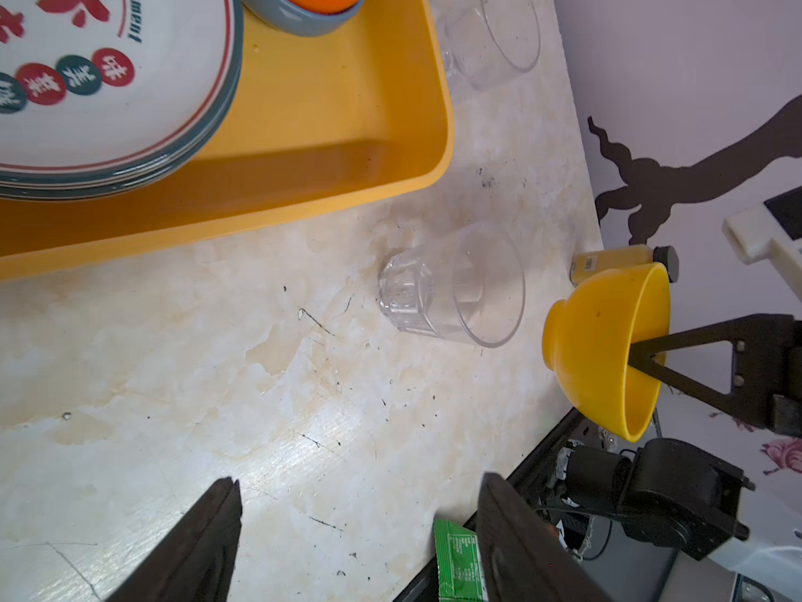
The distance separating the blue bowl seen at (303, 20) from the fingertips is 266mm.
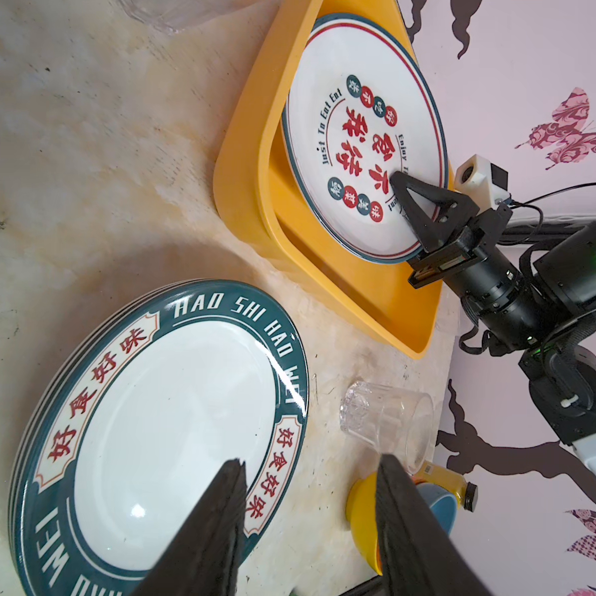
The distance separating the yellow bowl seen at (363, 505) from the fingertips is 389mm.
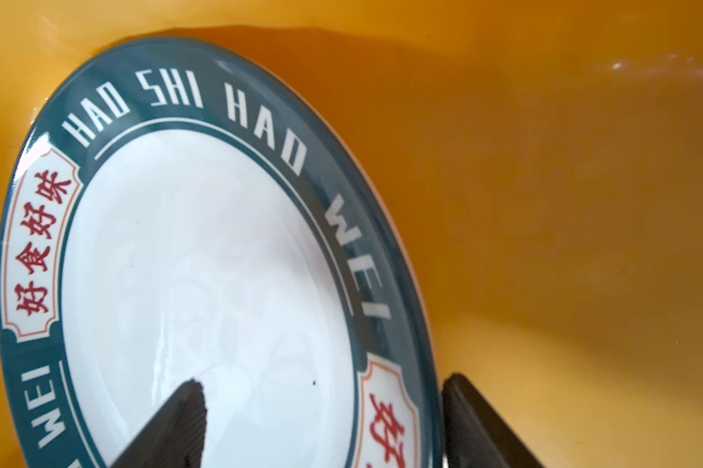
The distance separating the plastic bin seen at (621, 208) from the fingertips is 88mm.
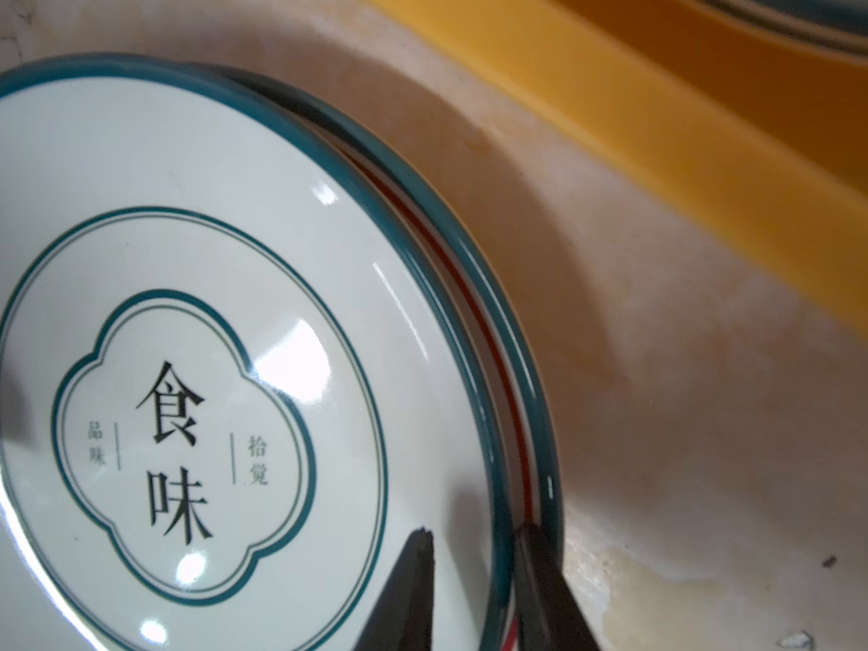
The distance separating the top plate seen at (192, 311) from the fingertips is 93mm.
